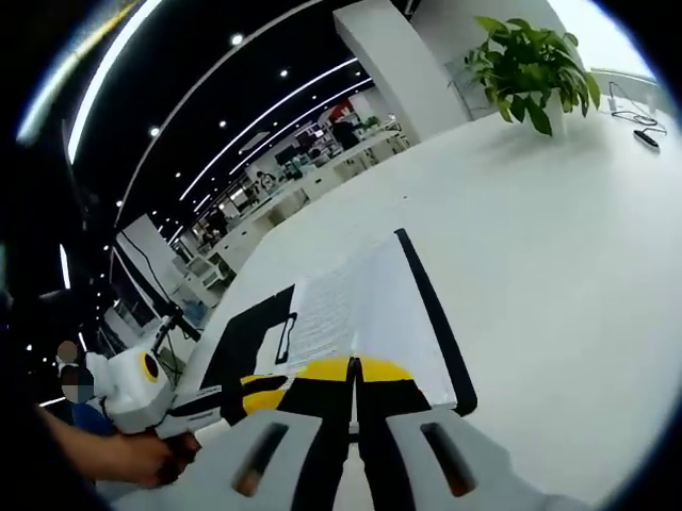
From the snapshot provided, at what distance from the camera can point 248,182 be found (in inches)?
210.89

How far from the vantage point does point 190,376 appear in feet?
1.349

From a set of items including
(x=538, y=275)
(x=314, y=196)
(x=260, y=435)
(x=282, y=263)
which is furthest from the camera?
(x=314, y=196)

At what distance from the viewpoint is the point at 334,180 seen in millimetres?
2273

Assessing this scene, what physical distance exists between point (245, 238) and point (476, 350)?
9.035ft

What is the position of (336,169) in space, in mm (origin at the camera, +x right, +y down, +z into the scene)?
(-151, -1016, 2346)

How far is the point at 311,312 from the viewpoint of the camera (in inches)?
12.99

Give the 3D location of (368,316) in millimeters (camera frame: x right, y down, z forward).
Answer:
(21, 65, 258)

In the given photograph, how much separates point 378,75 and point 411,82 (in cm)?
40.6

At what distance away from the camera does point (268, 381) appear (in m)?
0.184

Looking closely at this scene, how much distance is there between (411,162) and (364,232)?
0.431 meters

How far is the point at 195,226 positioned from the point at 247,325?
5.941 meters

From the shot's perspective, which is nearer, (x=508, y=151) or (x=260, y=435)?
(x=260, y=435)

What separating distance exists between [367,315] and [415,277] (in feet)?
0.255

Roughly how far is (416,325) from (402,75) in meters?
2.813

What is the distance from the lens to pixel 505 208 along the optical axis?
272 mm

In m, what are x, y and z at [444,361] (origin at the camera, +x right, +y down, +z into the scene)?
(0.083, 0.087, 0.170)

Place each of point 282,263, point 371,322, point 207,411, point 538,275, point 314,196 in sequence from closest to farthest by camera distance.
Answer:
point 207,411 → point 538,275 → point 371,322 → point 282,263 → point 314,196

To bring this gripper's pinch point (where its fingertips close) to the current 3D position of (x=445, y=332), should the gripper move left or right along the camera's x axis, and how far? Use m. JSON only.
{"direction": "right", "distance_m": 0.087}

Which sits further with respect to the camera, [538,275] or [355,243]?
[355,243]

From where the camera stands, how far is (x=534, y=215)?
224 mm

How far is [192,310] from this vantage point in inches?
122.09

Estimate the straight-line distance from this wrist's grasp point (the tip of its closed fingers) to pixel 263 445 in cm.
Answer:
8.7

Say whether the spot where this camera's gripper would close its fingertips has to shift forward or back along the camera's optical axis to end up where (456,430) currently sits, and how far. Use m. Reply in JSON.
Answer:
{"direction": "back", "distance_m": 0.080}

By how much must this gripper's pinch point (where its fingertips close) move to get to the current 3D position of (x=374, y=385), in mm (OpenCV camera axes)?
(6, -13, -46)

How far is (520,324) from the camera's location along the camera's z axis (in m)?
0.150

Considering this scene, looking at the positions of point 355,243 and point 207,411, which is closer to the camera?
point 207,411
